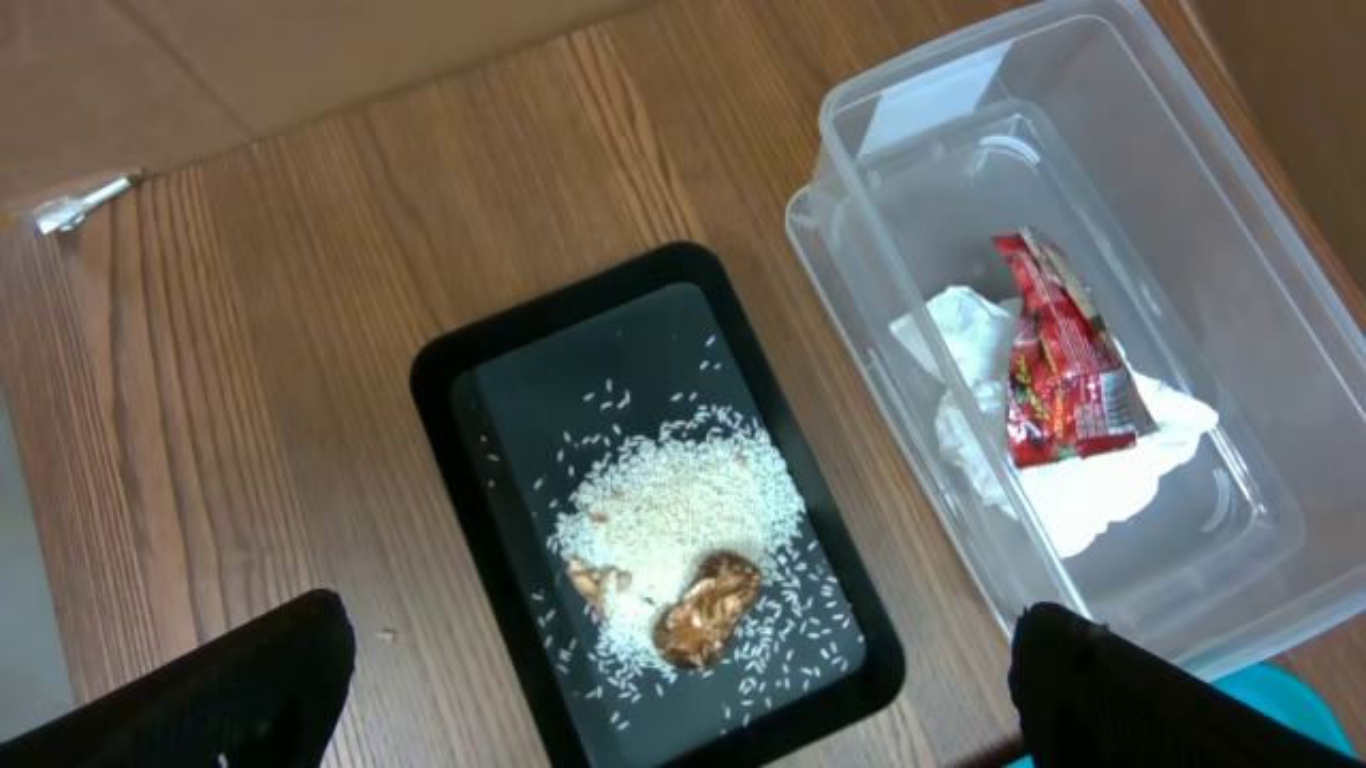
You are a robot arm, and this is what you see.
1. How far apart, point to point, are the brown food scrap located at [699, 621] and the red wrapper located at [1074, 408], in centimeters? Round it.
23 cm
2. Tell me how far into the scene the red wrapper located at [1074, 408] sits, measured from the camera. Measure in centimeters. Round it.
36 cm
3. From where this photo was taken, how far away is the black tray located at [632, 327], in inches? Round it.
17 in
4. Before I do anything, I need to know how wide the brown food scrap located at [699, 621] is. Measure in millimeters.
33 mm
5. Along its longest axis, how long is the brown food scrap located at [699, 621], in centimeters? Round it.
7 cm
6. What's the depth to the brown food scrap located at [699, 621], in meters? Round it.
0.38 m
